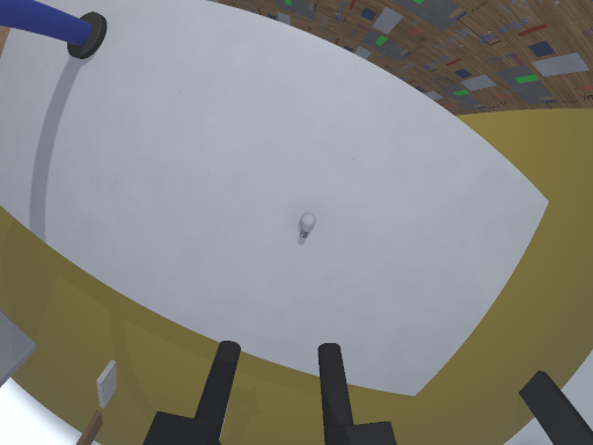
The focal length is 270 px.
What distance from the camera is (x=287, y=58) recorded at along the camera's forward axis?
0.335 m

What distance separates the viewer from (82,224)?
0.407 metres

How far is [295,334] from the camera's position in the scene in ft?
1.526

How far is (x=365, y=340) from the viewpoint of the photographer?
1.543 feet

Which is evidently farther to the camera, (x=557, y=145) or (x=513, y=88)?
(x=557, y=145)

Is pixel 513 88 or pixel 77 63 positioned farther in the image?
pixel 513 88

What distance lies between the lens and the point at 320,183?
0.387m

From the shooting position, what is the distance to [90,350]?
5.215 feet

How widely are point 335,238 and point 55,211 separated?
555mm

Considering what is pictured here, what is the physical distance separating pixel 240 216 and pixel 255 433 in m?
2.316

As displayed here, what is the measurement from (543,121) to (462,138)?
1.510 meters

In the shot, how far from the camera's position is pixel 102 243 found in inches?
16.45

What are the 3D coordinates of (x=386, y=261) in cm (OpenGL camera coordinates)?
(14.6, -6.3, -42.3)

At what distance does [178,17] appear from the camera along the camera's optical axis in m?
0.310

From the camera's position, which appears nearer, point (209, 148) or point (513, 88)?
point (209, 148)

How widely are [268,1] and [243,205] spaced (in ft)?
2.478

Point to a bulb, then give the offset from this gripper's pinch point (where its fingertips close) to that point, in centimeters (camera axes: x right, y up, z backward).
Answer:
(307, 224), offset (2.4, 6.1, -25.3)

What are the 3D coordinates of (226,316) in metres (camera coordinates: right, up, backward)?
(-0.125, -0.169, -0.455)
